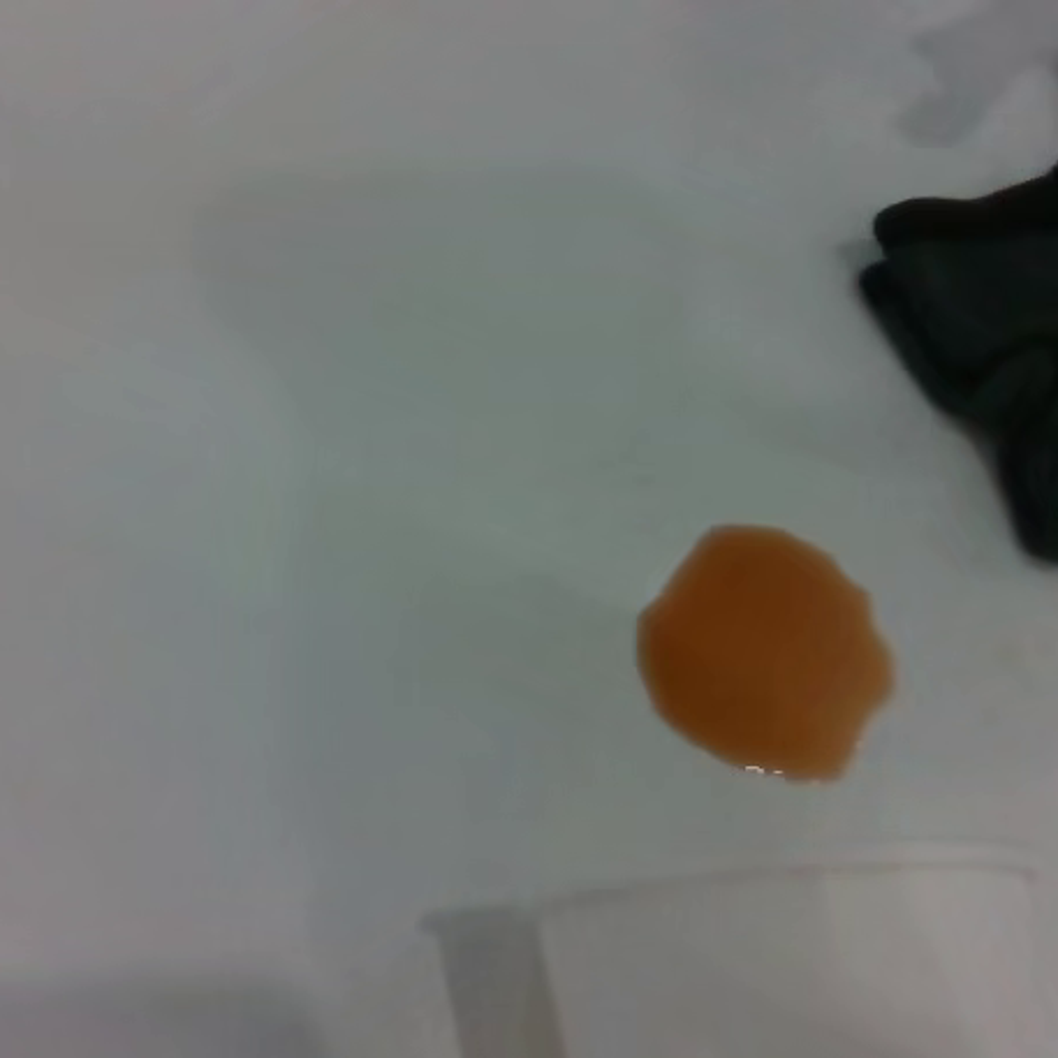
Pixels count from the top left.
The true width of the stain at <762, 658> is 4.5 centimetres.
